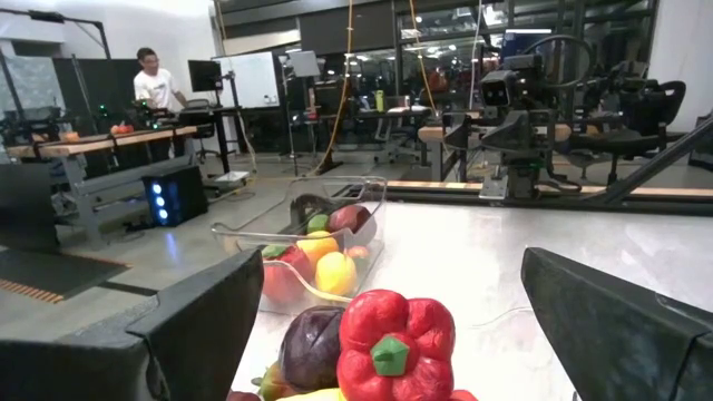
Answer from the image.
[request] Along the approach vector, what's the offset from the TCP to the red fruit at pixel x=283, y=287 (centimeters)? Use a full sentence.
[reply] Looking down the gripper's axis, the fingertips are behind the red fruit at pixel x=283, y=287 by 26.2 cm.
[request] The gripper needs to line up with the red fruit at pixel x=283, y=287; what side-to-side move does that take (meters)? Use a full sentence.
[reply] To line the gripper up with the red fruit at pixel x=283, y=287, it needs to move 0.100 m left.
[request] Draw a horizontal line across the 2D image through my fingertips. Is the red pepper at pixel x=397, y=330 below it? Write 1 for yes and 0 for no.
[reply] 1.
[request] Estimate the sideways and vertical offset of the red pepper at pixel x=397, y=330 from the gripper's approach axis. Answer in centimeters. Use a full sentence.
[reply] To center the red pepper at pixel x=397, y=330 on the tool axis, the gripper moves 1.0 cm right and 7.9 cm down.
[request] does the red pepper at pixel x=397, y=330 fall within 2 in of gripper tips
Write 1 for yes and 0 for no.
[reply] 0
